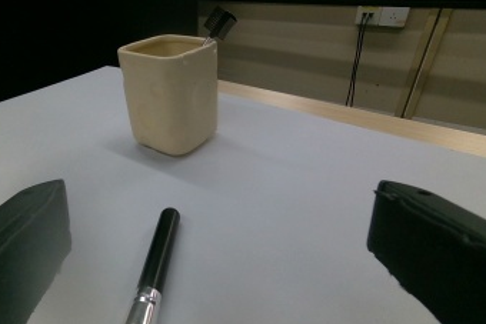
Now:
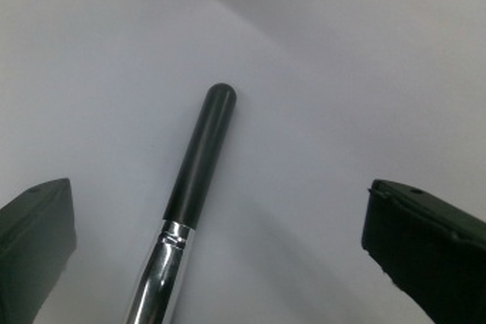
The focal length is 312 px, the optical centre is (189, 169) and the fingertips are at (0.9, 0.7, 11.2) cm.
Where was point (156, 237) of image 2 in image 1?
[132, 299]
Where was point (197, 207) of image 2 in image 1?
[162, 280]
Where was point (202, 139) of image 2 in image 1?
[161, 232]
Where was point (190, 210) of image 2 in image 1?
[159, 279]
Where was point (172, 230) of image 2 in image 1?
[146, 293]
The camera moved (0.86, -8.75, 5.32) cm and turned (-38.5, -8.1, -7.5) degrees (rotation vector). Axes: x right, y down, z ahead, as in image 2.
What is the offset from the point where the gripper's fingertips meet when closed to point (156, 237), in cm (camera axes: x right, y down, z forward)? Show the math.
Match in image 1: (132, 299)
Lens distortion: small
Corrected for the turn = (132, 299) rotated by (38.5, 8.1, 7.5) degrees = (178, 75)
Shift in y = 75 − 237 = -162 px
Pixels from centre = 75 − 169 = -94 px
Depth = (focal length × move down − pixels from centre × move ahead) ÷ shift = (312 × (-8.75) − (-94) × 5.32) ÷ (-162) = (-2730 − (-500.08)) ÷ (-162) = -2229.92 ÷ (-162) = 13.8 cm
Right of the camera = (x − centre x) × depth ÷ focal length = (156 − 189) × 13.8 ÷ 312 = -1.5 cm
Down from the camera = (y − centre y) × depth ÷ focal length = (237 − 169) × 13.8 ÷ 312 = 3.0 cm
Offset = (right, down, depth) − fingertips = (-1.5, 3.0, 13.8) − (0.9, 0.7, 11.2) = (-2.4, 2.3, 2.6) cm
Would closing now pinch that exact spot? no
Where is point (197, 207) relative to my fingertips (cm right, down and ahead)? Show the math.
Match in image 1: (162, 280)
Lens distortion: small
Corrected for the turn = (162, 280) rotated by (38.5, 8.1, 7.5) degrees = (208, 61)
Shift in y = 61 − 207 = -146 px
Pixels from centre = 61 − 169 = -108 px
Depth = (focal length × move down − pixels from centre × move ahead) ÷ shift = (312 × (-8.75) − (-108) × 5.32) ÷ (-146) = (-2730 − (-574.56)) ÷ (-146) = -2155.44 ÷ (-146) = 14.8 cm
Right of the camera = (x − centre x) × depth ÷ focal length = (197 − 189) × 14.8 ÷ 312 = 0.4 cm
Down from the camera = (y − centre y) × depth ÷ focal length = (207 − 169) × 14.8 ÷ 312 = 1.8 cm
Offset = (right, down, depth) − fingertips = (0.4, 1.8, 14.8) − (0.9, 0.7, 11.2) = (-0.5, 1.1, 3.6) cm
Would closing now pinch that exact spot? no
